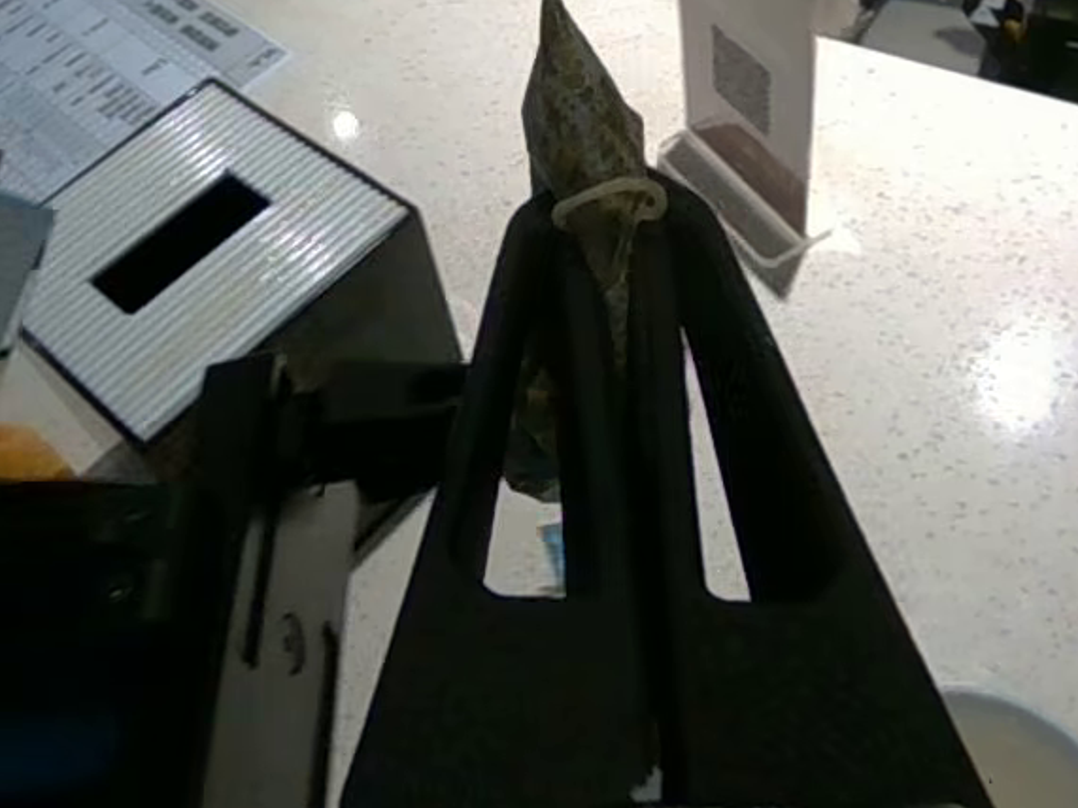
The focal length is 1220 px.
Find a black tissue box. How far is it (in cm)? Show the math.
Location: (204, 238)
Edges: (36, 346), (397, 196)
Size in pixels = sqrt((397 - 36)**2 + (346 - 196)**2) = 391 px
Actual size ~ 14.2 cm
Depth = focal length * actual size / size in pixels = 1220 * 14.2 / 391 = 44.3 cm
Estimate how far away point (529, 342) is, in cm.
11.7
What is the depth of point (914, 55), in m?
1.522
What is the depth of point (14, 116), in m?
0.779
